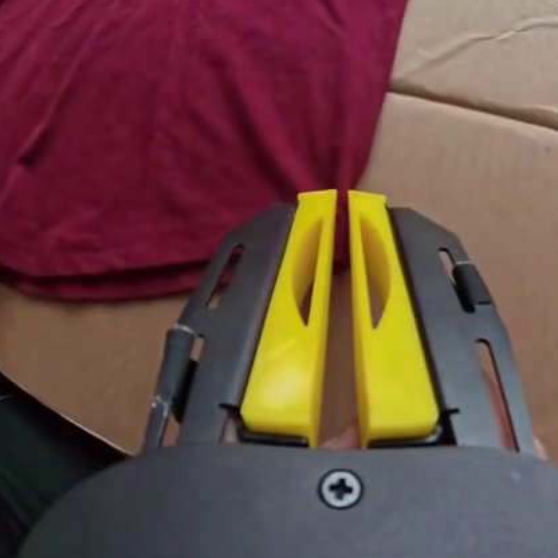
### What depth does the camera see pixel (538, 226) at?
7.3 in from the camera.

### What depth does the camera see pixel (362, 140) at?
8.1 in from the camera.

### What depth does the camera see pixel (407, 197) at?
8.0 in from the camera.

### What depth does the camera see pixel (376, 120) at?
8.1 in from the camera.

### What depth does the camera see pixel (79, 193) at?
9.6 in from the camera.

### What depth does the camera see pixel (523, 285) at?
7.4 in from the camera.

